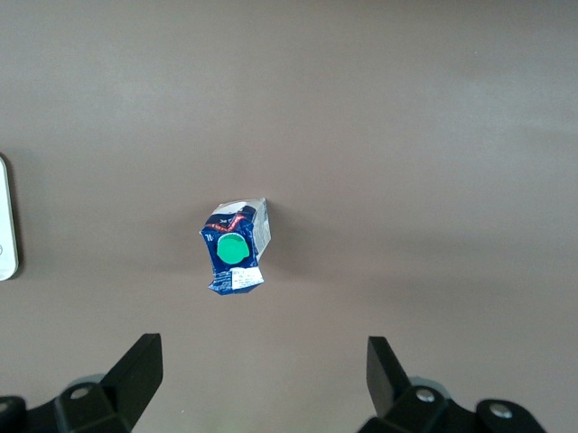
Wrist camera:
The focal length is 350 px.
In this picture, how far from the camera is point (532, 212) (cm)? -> Looking through the camera, point (532, 212) is about 56 cm away.
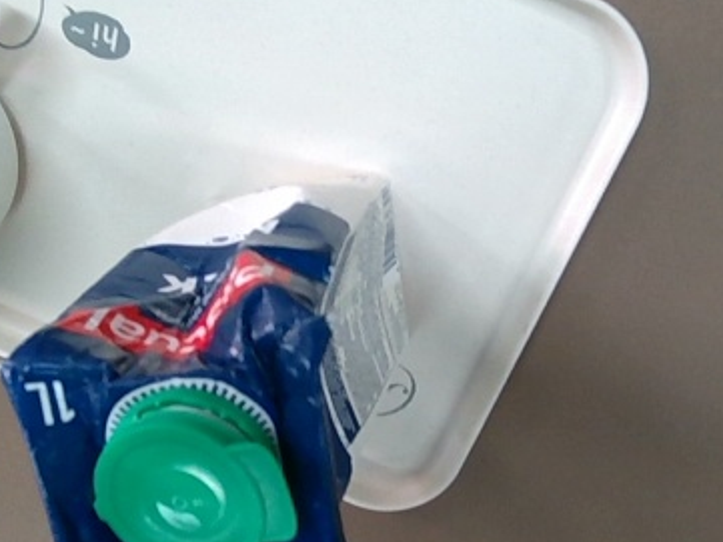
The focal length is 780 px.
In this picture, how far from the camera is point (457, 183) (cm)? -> Looking through the camera, point (457, 183) is about 31 cm away.
